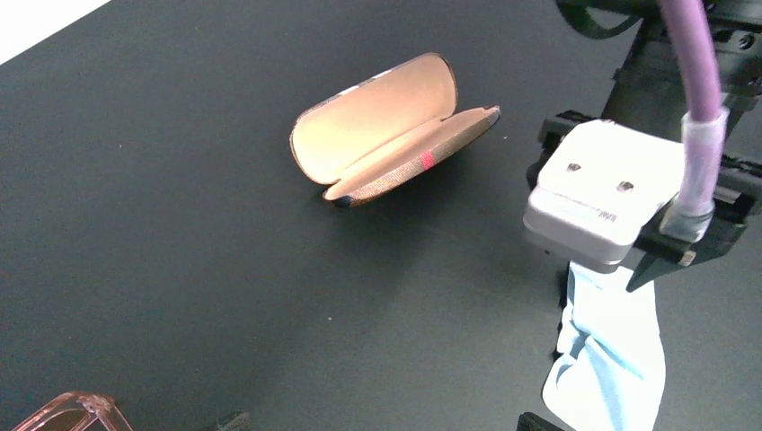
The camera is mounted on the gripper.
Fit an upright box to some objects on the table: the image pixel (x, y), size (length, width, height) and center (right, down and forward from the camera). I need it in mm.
1. open glasses case: [365, 141]; [156, 92, 53]; [14, -62, 315] mm

